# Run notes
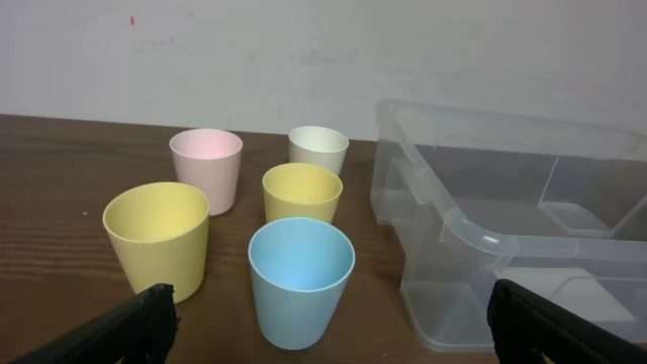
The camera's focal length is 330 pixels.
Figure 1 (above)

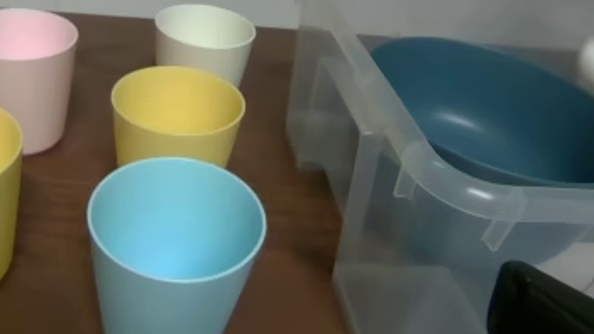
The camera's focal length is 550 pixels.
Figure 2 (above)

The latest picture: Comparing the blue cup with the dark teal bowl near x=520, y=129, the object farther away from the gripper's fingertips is the dark teal bowl.
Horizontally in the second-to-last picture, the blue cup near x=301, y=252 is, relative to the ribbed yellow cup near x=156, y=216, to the right.
